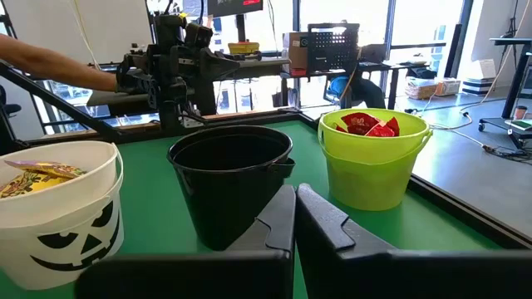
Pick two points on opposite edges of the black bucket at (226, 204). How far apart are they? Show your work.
Actual span ≈ 12.5 cm
Edges: (186, 200), (291, 159)
Span in the image = √((291 - 186)² + (200 - 159)²) = 113 px
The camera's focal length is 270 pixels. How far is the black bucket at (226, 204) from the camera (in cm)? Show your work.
Distance = focal length × actual span / span in the image = 270 × 12.5 / 113 = 29.9 cm
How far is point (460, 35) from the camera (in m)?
4.431
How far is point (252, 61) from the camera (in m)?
1.180
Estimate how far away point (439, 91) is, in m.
4.597
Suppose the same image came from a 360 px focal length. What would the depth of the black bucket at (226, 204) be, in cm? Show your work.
Distance = focal length × actual span / span in the image = 360 × 12.5 / 113 = 39.8 cm
